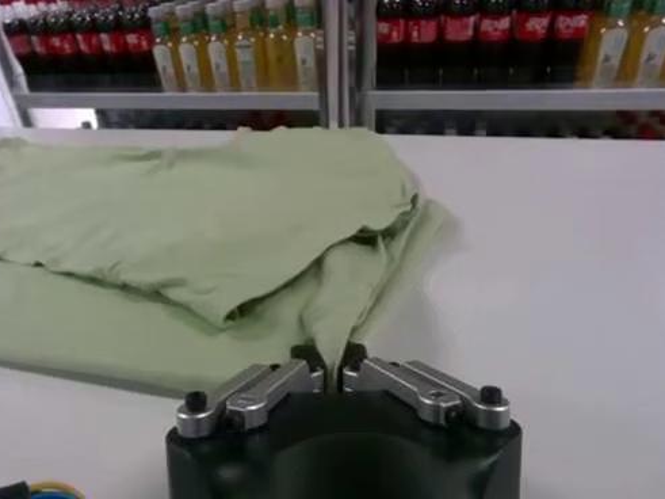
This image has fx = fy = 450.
Measure how far the spot at (8, 201) and the spot at (365, 136) are from each other. In millimetres, please. Number only.
Answer: 374
Measure how far the spot at (458, 125) and the spot at (291, 121) are from each other. In millimetres, please. Number only.
Answer: 454
Measure how far the spot at (661, 27) and the spot at (580, 71) are from each other. In millimetres, please. Number only.
Answer: 141
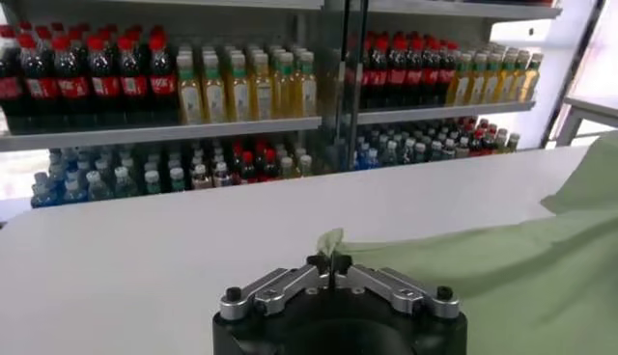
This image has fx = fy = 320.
Measure how far the spot at (170, 14) and the spot at (17, 296) are from each other. In millimetres, please. Number only.
Answer: 1029
Measure how far the spot at (398, 148) and the spot at (528, 122) are from each other. In millimetres, please. Number only.
Answer: 1353
Measure how far the spot at (70, 41) and the spot at (57, 131) are from each other. In millimetres, please. Number only.
Answer: 236
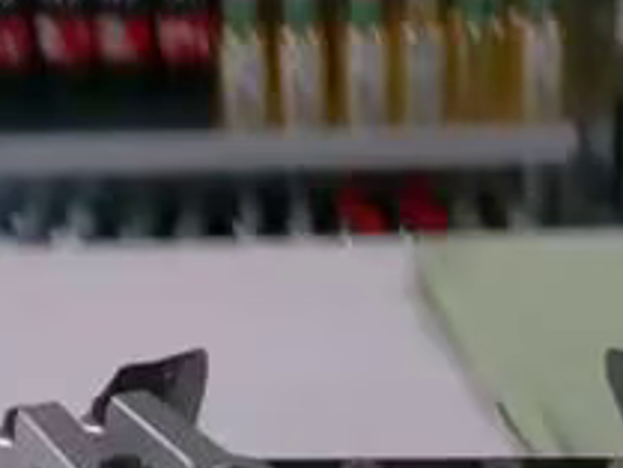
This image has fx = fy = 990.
Measure how far the spot at (49, 299) and the spot at (576, 451) are from each other. In millimetres, please. Number only.
Answer: 244
Measure how far the spot at (4, 332) and the spot at (406, 251) are from each other. In millimetres, please. Number only.
Answer: 199
Measure how far the spot at (538, 305) and the spot at (606, 427) are from each other. In millimetres, please. Number only.
Answer: 91
